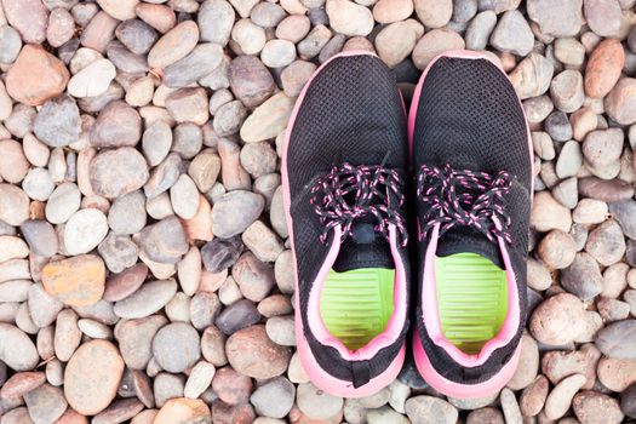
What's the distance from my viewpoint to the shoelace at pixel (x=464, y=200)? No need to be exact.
About 86 cm.
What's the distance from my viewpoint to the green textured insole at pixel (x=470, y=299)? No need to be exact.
About 87 cm.
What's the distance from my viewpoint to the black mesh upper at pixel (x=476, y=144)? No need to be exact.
About 90 cm.
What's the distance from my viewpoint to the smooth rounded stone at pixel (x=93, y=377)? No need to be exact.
About 91 cm.
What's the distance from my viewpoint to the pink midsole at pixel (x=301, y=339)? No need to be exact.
About 86 cm.
